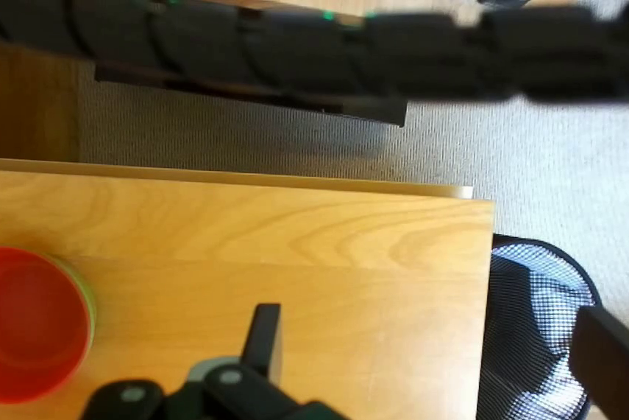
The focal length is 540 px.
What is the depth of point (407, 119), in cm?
120.2
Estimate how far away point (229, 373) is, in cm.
11.5
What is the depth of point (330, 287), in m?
0.47
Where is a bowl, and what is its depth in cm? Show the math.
Pixel: (6, 325)
Edge pixels: (5, 247), (5, 403)
Size in the image = 403 - 247 = 156 px
True size ≈ 11.9 cm
Distance from the camera = focal length · true size / size in the image = 540 · 11.9 / 156 = 41.2 cm
